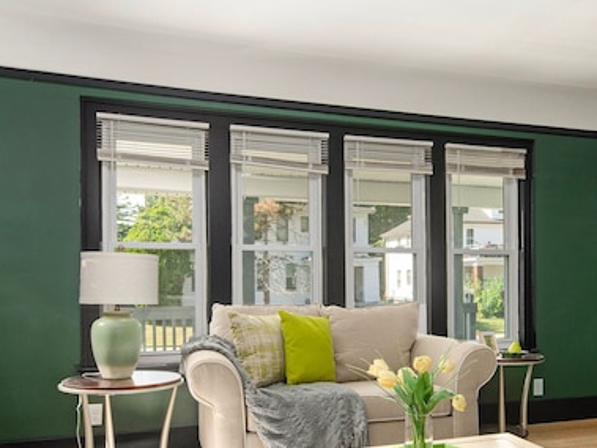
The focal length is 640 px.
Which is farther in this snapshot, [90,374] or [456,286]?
[456,286]

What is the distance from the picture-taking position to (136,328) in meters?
3.28

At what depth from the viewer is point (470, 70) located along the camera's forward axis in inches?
181

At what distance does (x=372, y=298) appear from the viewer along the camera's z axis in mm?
4551

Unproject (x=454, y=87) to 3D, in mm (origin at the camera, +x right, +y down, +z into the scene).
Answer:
(1163, -1011, 4731)

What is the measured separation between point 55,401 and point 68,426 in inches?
6.6

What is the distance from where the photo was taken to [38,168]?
391cm

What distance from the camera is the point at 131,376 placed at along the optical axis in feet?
10.9

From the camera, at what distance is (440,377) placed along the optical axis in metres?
3.54

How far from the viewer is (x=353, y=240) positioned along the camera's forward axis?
454 cm

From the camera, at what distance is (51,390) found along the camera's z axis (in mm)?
3823

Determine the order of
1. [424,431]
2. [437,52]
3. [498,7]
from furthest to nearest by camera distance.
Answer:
1. [437,52]
2. [498,7]
3. [424,431]

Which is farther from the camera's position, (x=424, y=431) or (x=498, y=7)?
(x=498, y=7)

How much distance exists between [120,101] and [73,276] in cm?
111

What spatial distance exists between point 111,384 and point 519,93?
3612mm

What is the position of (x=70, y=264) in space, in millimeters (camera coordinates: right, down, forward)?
(-1358, 245, 3914)

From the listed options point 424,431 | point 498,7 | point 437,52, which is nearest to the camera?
point 424,431

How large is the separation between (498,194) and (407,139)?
3.02 feet

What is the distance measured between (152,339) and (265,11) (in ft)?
6.98

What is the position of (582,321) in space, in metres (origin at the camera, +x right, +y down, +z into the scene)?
(2.26, 0.77, 4.90)

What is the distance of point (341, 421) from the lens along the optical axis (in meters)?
3.23

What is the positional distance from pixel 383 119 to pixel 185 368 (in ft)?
7.55

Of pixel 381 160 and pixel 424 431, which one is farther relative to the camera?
pixel 381 160
